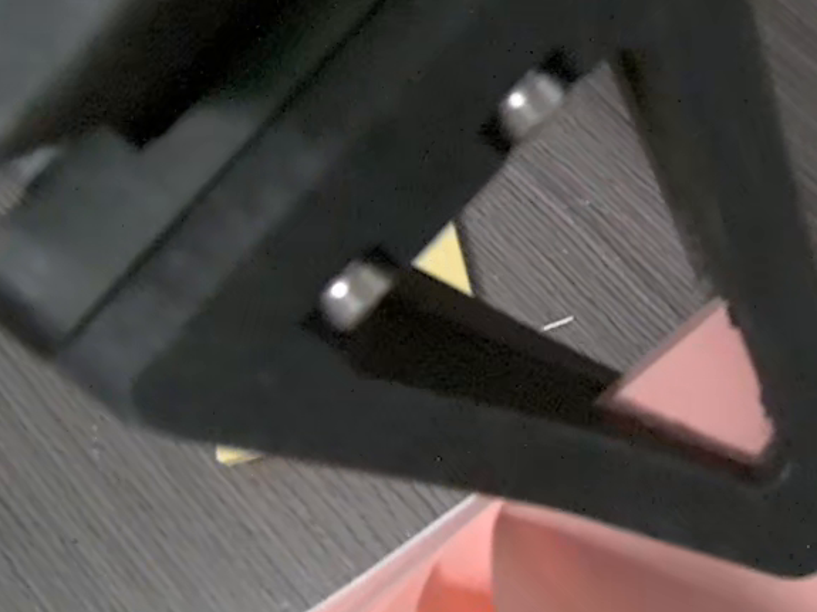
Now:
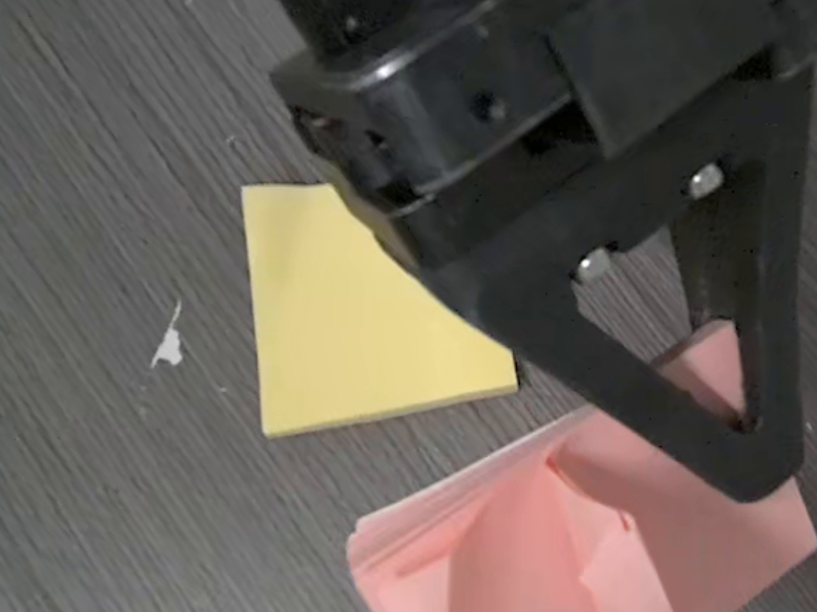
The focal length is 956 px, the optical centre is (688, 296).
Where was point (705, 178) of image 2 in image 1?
moved
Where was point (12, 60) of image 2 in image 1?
out of view
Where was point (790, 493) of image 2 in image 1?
moved
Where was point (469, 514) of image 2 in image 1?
moved
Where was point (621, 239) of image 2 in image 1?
moved
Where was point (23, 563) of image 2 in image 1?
out of view
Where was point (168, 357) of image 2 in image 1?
hidden
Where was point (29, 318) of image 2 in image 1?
out of view
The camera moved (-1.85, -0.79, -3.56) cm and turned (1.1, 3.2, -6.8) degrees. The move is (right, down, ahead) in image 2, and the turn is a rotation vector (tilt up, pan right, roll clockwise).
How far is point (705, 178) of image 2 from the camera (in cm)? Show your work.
Same point in image 1: it moved, so can't triangulate
Depth by eye ≈ 14.4 cm
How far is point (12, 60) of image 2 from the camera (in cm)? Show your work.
Same point in image 1: out of view, so can't triangulate
Depth by eye ≈ 32.9 cm
